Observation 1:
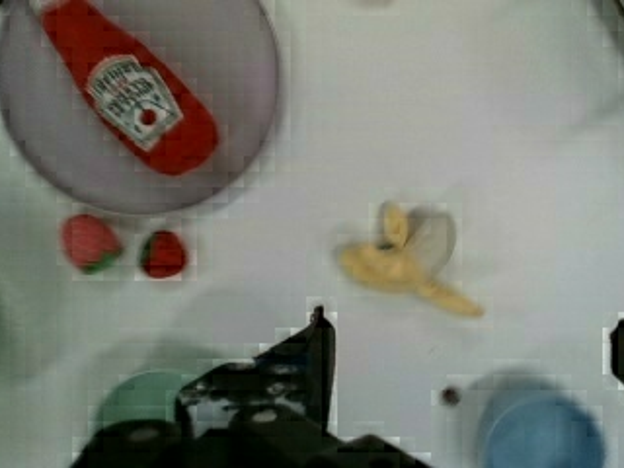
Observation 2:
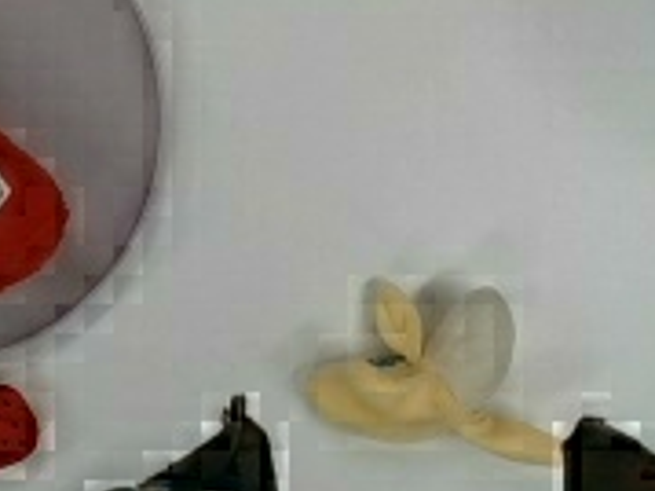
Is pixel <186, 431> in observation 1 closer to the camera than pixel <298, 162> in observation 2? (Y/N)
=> Y
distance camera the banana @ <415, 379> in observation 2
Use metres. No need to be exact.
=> roughly 0.55 meters
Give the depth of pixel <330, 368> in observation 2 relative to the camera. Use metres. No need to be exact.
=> roughly 0.55 meters
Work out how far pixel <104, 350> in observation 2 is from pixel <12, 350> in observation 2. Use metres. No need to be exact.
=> roughly 0.05 meters
